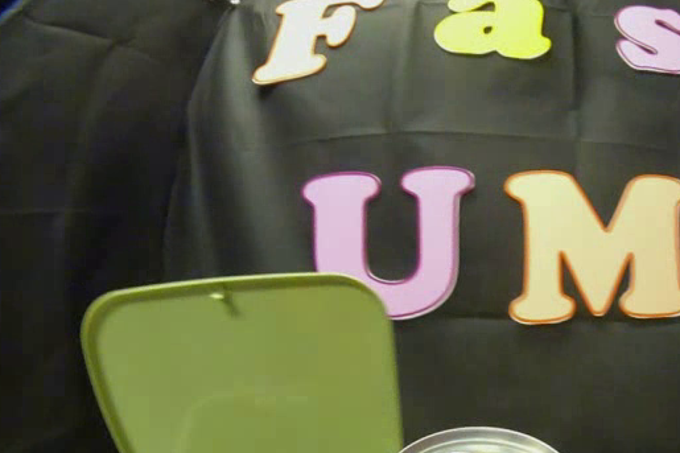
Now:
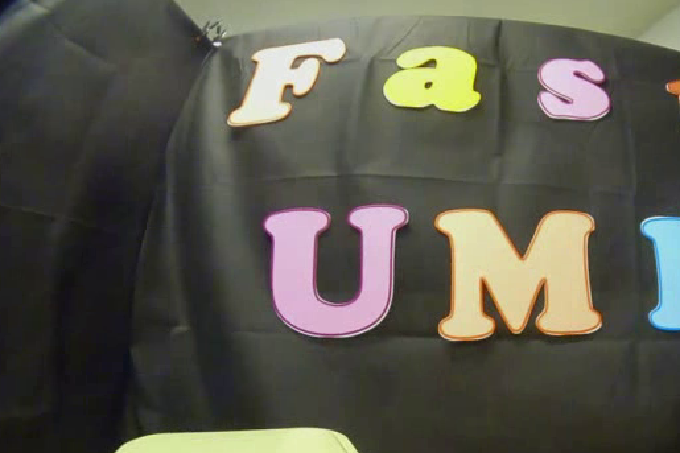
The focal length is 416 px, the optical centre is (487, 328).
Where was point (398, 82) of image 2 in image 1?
[451, 27]
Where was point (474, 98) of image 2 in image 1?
[543, 44]
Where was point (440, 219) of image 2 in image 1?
[510, 183]
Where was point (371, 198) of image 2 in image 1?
[428, 159]
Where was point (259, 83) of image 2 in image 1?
[286, 36]
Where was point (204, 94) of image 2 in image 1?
[223, 53]
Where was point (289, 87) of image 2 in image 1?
[322, 38]
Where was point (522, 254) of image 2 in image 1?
[606, 224]
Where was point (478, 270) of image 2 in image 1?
[556, 242]
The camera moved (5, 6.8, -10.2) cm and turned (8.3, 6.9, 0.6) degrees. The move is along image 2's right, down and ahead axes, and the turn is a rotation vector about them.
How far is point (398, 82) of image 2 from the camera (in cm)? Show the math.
Match in image 1: (451, 27)
Lens distortion: too large to triangulate
Depth by eye ≈ 77.5 cm
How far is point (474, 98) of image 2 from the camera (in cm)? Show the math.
Match in image 1: (543, 44)
Lens distortion: too large to triangulate
Depth by eye ≈ 80.8 cm
